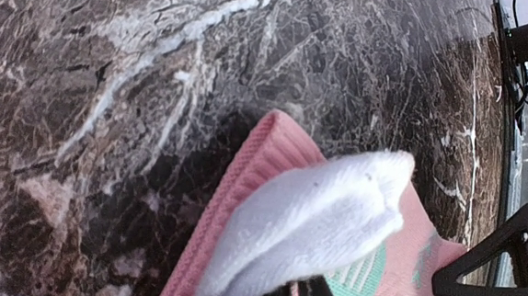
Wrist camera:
Q1. What is the remaining forward travel for the fingers to reach the pink fabric sock located at (277, 147) in mm?
A1. 27 millimetres

Q2. Could you tell me the side and height adjustment to line the gripper up with the pink fabric sock located at (277, 147) in mm?
A2. left: 5 millimetres, up: 30 millimetres

